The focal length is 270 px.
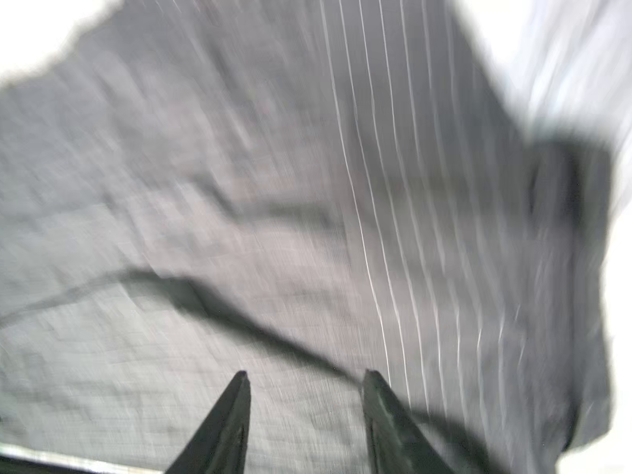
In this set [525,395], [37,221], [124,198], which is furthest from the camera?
[37,221]

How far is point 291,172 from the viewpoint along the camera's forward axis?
19.4 centimetres

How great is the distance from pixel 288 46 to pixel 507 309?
0.22m

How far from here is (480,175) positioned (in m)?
0.17

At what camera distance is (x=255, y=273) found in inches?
8.28

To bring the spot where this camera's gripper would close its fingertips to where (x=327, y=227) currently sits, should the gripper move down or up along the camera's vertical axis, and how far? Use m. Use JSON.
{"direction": "up", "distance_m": 0.056}

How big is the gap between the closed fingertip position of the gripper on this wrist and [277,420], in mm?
165

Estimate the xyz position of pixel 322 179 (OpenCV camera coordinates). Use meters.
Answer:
(0.004, -0.038, 0.190)

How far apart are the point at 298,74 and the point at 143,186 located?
15.5 cm

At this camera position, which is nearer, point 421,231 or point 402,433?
point 402,433

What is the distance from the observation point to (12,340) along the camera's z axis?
0.28 meters

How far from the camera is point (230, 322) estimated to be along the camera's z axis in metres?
0.22

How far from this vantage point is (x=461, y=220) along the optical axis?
17.7 cm

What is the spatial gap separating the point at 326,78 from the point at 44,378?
409 millimetres

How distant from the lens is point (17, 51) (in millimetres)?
230

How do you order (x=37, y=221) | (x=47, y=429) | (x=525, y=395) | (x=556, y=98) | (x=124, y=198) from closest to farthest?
(x=556, y=98)
(x=525, y=395)
(x=124, y=198)
(x=37, y=221)
(x=47, y=429)

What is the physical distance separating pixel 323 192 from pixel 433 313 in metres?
0.11

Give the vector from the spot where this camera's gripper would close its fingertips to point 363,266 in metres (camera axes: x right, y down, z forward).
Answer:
(0.039, -0.030, 0.098)

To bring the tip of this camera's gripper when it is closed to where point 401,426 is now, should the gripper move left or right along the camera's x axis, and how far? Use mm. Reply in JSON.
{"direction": "right", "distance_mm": 29}

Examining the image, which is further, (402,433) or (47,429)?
(47,429)

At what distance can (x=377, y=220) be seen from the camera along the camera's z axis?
187 mm

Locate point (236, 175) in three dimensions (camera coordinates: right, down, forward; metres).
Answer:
(-0.062, -0.044, 0.202)

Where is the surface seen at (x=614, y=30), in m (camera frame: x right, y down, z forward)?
(0.159, -0.104, 0.150)

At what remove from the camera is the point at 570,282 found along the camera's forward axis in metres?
0.17

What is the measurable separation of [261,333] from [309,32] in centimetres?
21.0

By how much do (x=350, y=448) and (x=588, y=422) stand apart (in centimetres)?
15.7

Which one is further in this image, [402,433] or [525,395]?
[525,395]
